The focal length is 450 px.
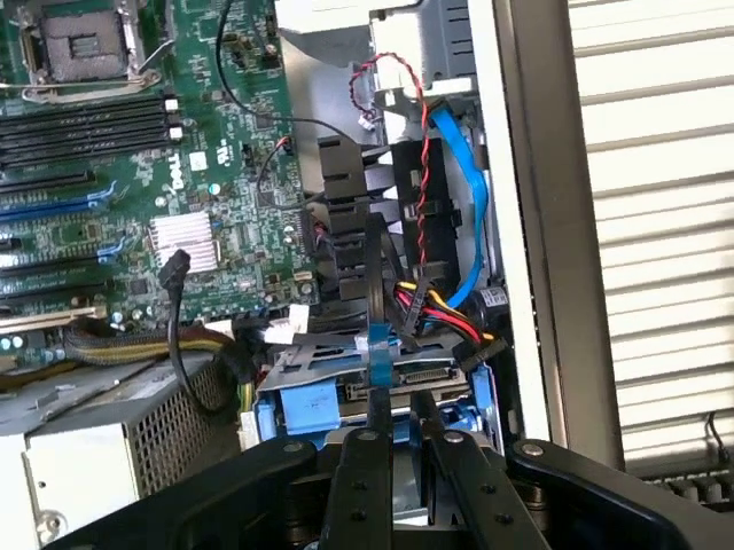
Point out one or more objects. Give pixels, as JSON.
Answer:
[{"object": "red-and-black twisted wire", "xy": [423, 172]}, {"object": "blue data cable", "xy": [479, 199]}]

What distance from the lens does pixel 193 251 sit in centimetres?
33.9

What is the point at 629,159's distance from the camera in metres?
0.378

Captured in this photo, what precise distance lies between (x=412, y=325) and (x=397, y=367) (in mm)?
62

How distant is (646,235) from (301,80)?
0.315 metres

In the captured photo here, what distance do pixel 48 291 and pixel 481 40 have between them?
0.344 m

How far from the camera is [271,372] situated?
0.804 ft

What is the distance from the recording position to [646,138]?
37.7 centimetres

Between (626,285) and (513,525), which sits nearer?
(513,525)

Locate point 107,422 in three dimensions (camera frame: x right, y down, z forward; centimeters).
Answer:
(-12.2, 6.7, 21.0)

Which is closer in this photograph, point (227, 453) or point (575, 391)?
point (575, 391)

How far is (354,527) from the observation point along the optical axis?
0.072 m

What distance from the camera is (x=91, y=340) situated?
0.268 metres

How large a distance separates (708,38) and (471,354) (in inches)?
14.69

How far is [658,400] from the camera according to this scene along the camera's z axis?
15.41 inches

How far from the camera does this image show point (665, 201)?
0.381 meters

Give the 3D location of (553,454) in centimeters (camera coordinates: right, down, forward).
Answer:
(4.3, 4.0, 10.2)
